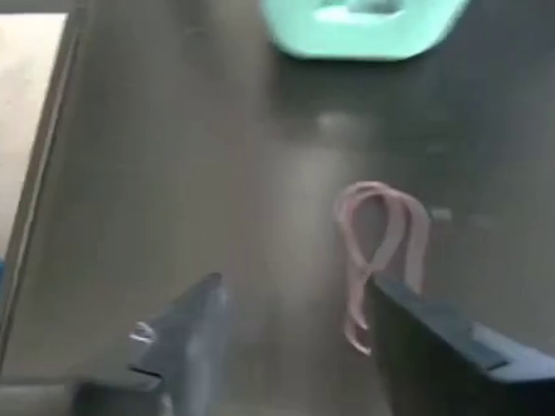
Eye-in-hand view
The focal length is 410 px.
[INFO] the teal basket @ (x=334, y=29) left/right of gripper: right
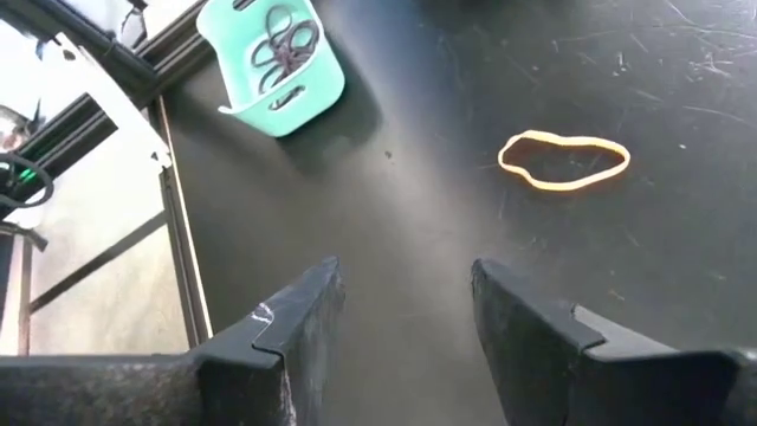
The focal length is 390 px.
[INFO] the teal basket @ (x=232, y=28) left/right of gripper: left
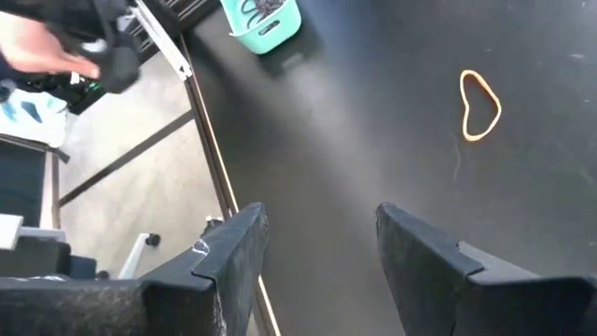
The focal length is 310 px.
[INFO] the teal basket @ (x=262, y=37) left/right of gripper: left
